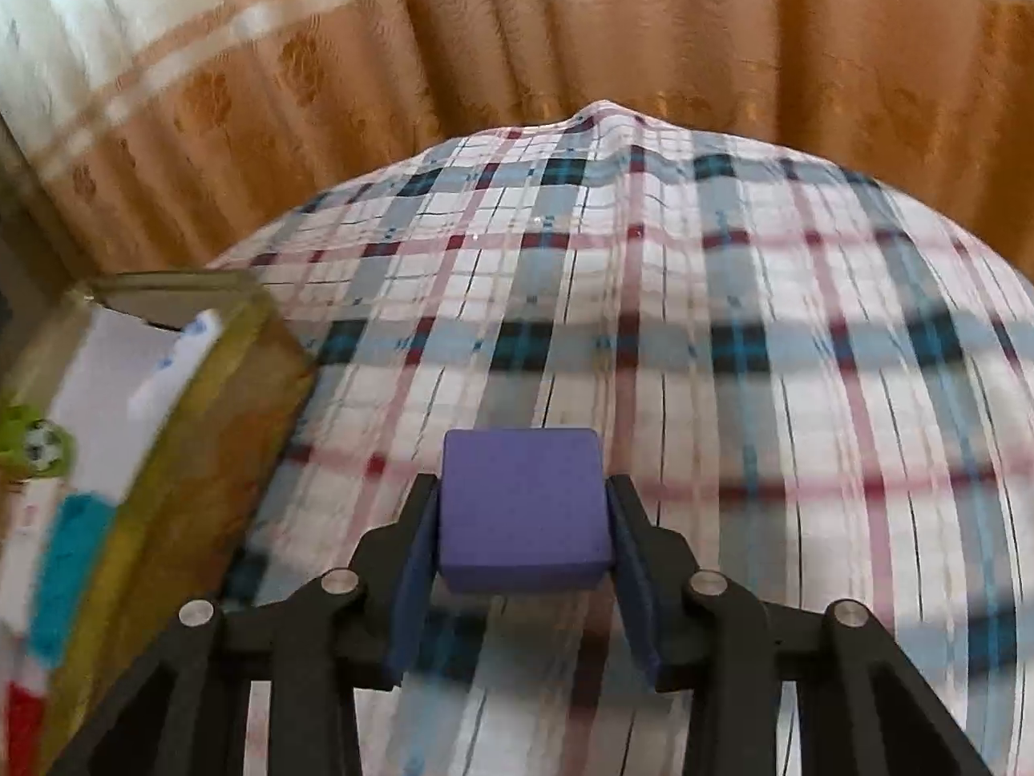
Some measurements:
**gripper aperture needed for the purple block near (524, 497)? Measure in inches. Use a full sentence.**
A grasp on the purple block near (524, 497) requires a jaw opening of about 1.5 inches.

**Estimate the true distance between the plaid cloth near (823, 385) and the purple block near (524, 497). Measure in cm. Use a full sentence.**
The vector from the plaid cloth near (823, 385) to the purple block near (524, 497) has a length of 10.9 centimetres.

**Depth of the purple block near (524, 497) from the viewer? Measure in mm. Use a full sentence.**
The estimated depth of the purple block near (524, 497) from the camera is 109 millimetres.

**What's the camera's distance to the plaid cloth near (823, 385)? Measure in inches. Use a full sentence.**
The z-distance from the camera to the plaid cloth near (823, 385) is 5.7 inches.

